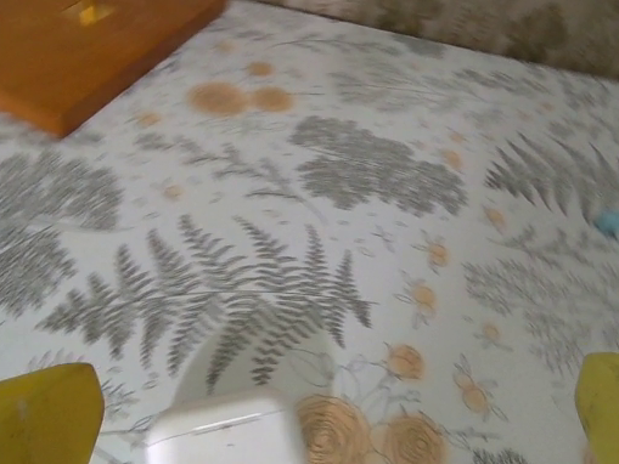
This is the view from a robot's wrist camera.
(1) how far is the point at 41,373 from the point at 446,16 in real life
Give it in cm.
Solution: 48.5 cm
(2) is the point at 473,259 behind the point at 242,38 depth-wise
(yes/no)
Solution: no
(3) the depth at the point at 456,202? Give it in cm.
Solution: 32.6 cm
